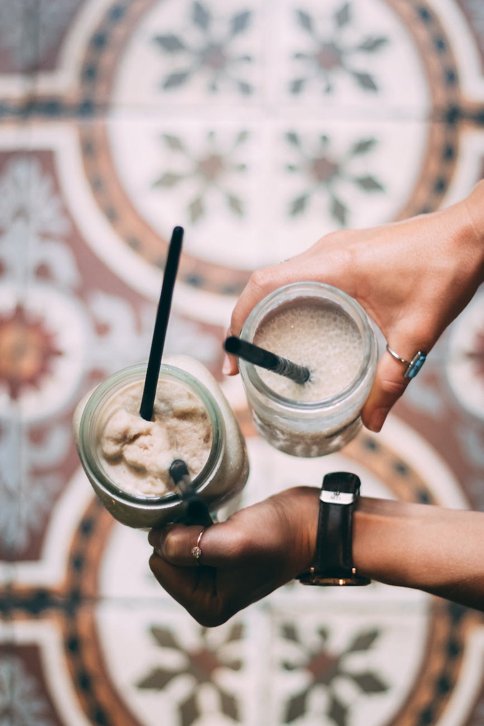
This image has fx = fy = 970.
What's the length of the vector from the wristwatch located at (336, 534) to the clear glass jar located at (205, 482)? 117 mm
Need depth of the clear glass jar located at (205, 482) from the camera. 465 mm
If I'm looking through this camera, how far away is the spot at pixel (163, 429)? 468 mm
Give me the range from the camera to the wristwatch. 549 mm
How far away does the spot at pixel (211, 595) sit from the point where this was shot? 525 mm
